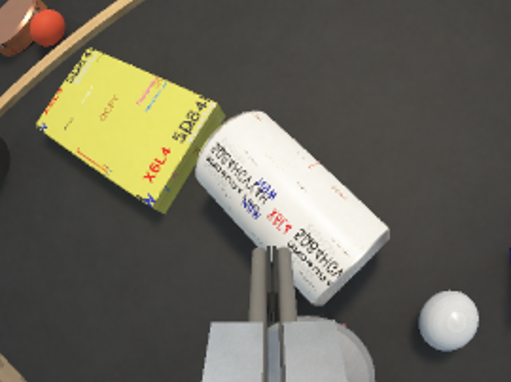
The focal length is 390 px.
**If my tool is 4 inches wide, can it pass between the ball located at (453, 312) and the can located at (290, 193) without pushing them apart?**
No.

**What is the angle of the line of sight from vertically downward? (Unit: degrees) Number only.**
20

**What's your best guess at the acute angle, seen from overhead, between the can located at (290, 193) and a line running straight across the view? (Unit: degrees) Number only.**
48

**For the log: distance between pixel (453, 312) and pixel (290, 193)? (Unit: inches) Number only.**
5

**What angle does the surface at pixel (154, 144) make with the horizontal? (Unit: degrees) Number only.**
0

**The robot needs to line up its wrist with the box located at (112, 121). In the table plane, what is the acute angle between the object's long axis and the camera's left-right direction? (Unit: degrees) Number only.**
31

